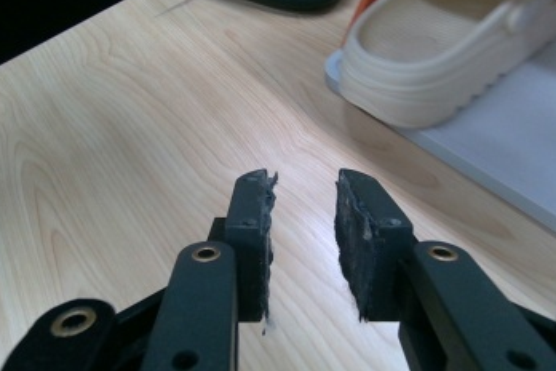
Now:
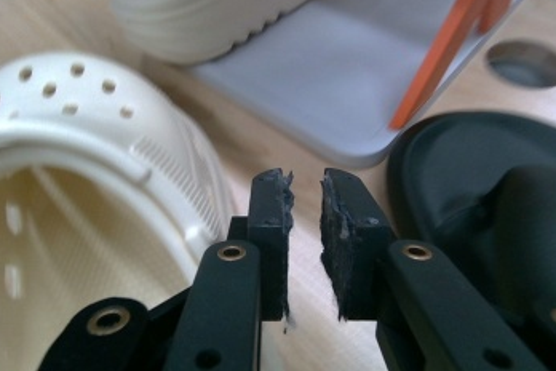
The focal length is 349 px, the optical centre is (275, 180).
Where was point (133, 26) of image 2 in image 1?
[370, 91]
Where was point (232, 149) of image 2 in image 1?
[468, 225]
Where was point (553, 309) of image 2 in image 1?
on the gripper
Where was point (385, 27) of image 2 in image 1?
out of view
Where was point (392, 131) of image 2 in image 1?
out of view
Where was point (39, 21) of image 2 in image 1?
[223, 59]
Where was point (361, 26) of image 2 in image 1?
out of view
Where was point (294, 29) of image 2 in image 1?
[514, 93]
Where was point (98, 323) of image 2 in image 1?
on the gripper
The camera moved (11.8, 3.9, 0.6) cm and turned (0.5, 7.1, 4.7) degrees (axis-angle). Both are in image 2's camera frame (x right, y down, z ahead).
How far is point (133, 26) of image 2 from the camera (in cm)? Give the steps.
Match in image 1: (370, 91)
Lens distortion: small
Corrected for the turn = (370, 91) rotated by (-0.5, -7.1, -4.7) degrees = (318, 91)
Parallax in x = 318 − 133 = 185 px
Pixels from centre = 318 − 275 = 43 px
Depth = (focal length × move right − pixels from centre × move ahead) ÷ parallax = (349 × 11.8 − 43 × 0.6) ÷ 185 = (4118.2 − 25.8) ÷ 185 = 4092.4 ÷ 185 = 22.1 cm
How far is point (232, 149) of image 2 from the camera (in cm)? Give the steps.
Match in image 1: (468, 225)
Lens distortion: small
Corrected for the turn = (468, 225) rotated by (-0.5, -7.1, -4.7) degrees = (418, 212)
Parallax in x = 418 − 232 = 186 px
Pixels from centre = 418 − 275 = 143 px
Depth = (focal length × move right − pixels from centre × move ahead) ÷ parallax = (349 × 11.8 − 143 × 0.6) ÷ 186 = (4118.2 − 85.8) ÷ 186 = 4032.4 ÷ 186 = 21.7 cm
